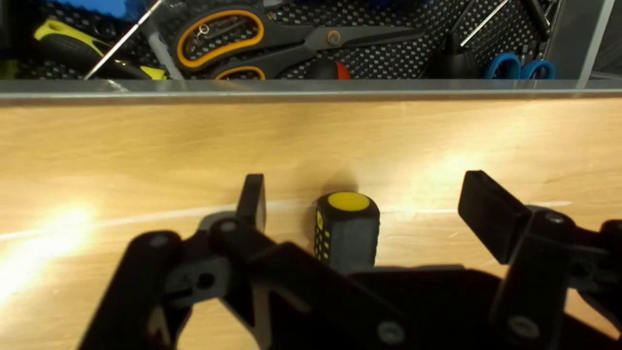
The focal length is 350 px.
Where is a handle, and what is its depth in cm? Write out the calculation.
Position in the image: (351, 238)
Edge pixels: (314, 229), (378, 234)
Apparent size = √((378 - 314)² + (234 - 229)²) = 64 px
Physical size ≈ 3.3 cm
Distance = focal length × physical size / apparent size = 350 × 3.3 / 64 = 18.0 cm
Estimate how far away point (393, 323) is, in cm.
7.1
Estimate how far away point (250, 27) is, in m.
0.262
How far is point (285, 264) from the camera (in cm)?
9.0
